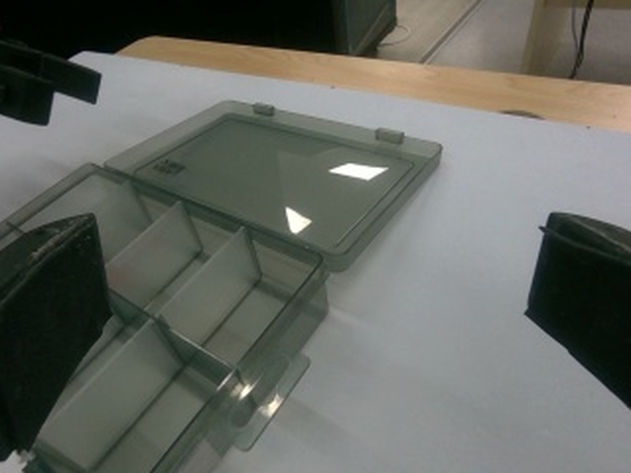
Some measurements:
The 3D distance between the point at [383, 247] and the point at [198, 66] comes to 15.5 inches.
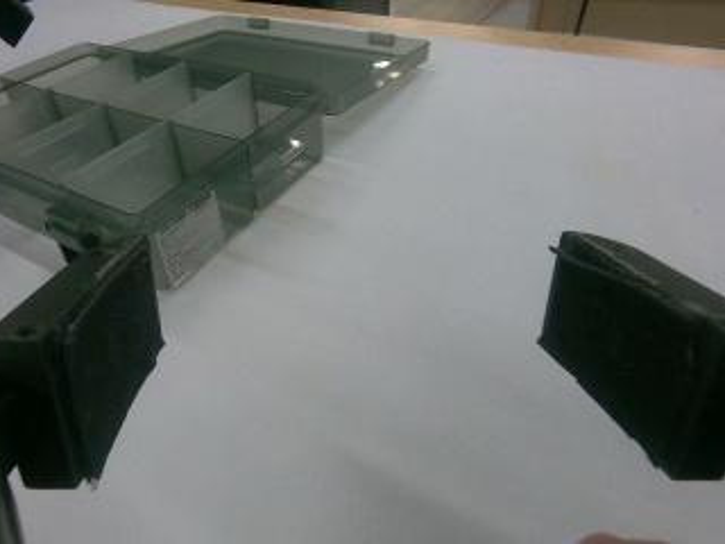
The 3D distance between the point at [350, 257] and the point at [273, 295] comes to 1.5 inches.
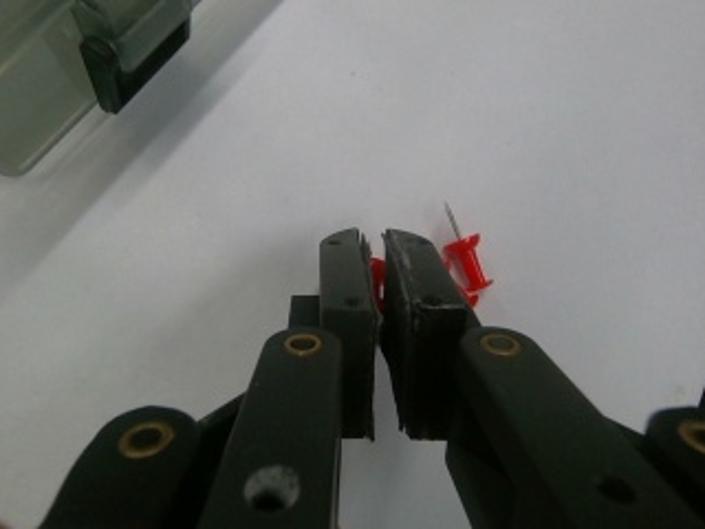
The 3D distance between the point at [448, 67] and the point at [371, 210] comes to 2.0 inches.
